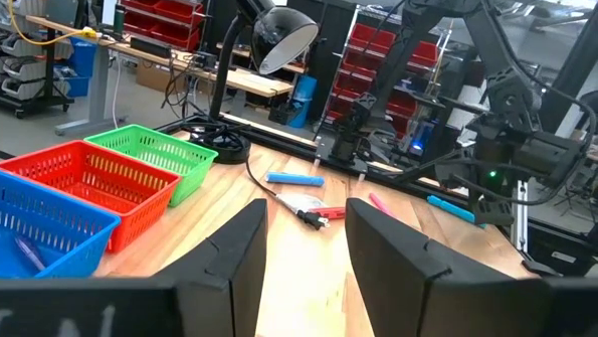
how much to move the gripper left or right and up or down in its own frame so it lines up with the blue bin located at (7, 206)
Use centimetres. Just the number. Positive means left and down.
27.8, 9.7
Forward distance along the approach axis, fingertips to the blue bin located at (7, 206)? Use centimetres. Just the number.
18.4
